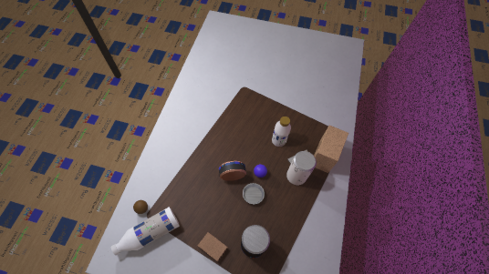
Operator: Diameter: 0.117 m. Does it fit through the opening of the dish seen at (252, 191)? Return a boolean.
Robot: false
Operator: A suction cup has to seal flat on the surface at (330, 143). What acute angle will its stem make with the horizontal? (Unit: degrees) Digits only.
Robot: 90
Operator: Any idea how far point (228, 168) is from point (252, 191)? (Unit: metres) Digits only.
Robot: 0.118
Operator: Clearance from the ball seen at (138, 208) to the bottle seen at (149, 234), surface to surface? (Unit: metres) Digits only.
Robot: 0.030
